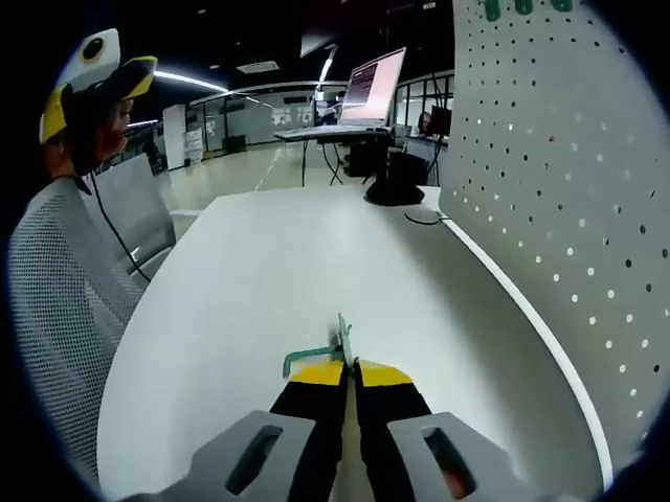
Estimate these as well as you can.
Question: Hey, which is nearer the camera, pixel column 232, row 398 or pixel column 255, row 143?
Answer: That's pixel column 232, row 398.

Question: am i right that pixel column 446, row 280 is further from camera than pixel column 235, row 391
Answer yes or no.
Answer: Yes

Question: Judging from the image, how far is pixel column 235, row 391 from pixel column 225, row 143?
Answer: 6.599 m or so.

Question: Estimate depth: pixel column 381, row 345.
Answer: About 0.139 m from the camera.

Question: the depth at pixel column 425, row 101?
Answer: The depth is 3.926 m.

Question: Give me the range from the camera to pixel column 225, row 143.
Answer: I'd say 4.833 m.

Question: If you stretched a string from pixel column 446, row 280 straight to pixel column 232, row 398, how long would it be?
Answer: About 0.199 m apart.

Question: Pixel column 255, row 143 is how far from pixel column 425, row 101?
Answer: Close to 4.420 m.

